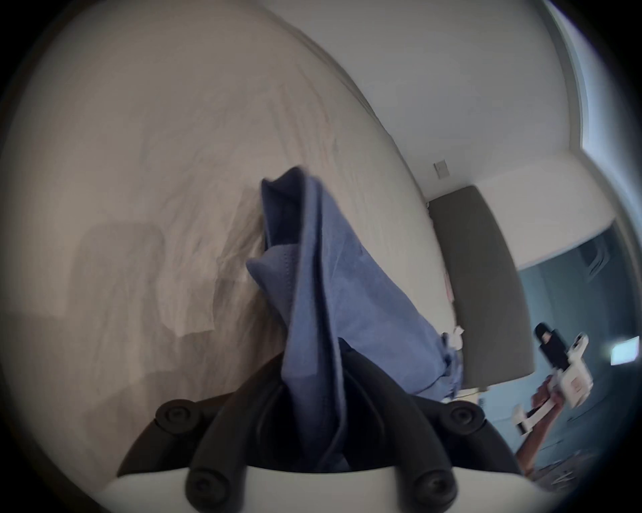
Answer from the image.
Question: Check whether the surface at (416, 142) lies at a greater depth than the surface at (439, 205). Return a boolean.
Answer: false

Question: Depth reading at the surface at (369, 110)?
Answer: 84.7 cm

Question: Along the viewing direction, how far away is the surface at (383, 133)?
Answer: 87.6 cm

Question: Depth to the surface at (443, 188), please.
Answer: 139.4 cm

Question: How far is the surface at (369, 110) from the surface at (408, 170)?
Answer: 49.3 cm

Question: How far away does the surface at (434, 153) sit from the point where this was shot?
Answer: 114.9 cm

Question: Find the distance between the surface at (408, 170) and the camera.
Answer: 113.3 cm

